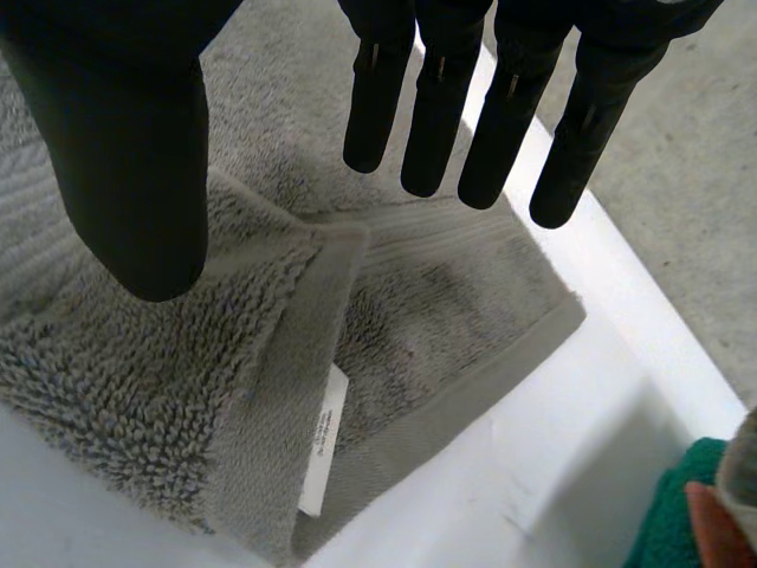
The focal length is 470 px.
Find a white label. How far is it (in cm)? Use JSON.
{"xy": [322, 456], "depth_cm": 14.1}
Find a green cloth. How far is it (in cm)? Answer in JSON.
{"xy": [674, 521], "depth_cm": 21.7}
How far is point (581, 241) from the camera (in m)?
0.376
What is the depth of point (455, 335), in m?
0.211
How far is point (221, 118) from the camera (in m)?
0.184
